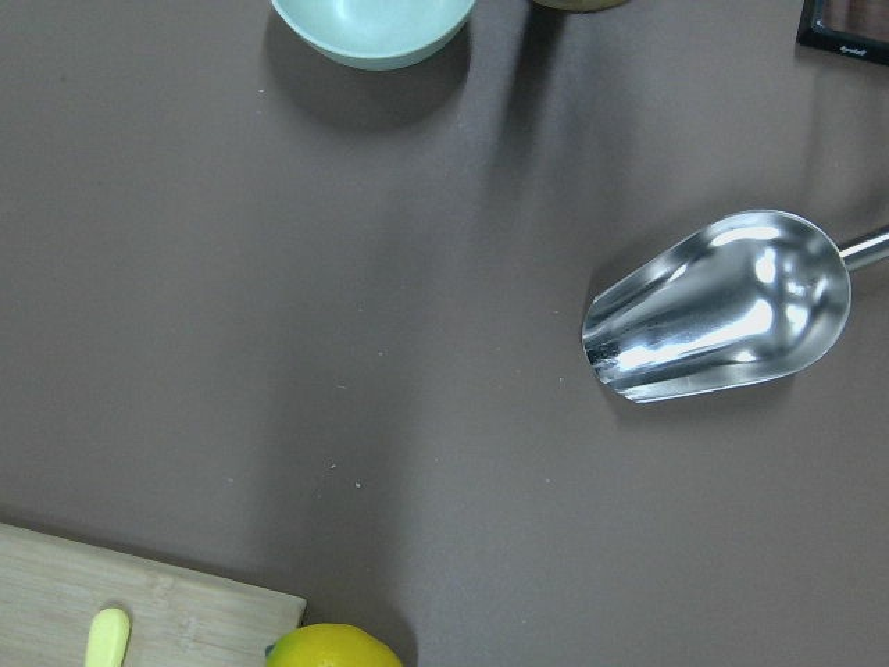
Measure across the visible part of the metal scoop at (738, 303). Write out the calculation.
Physical span: about 9.7 cm
Edges: (722, 219), (755, 383)
Span in the image = sqrt((755 - 722)^2 + (383 - 219)^2) = 167 px
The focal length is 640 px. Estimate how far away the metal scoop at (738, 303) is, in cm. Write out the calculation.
Distance = focal length * physical span / span in the image = 640 * 9.7 / 167 = 37.2 cm
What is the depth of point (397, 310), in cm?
40.7
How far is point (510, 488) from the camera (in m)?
0.398
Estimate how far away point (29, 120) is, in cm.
41.8
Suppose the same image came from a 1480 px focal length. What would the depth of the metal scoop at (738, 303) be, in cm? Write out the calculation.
Distance = focal length * physical span / span in the image = 1480 * 9.7 / 167 = 86.0 cm
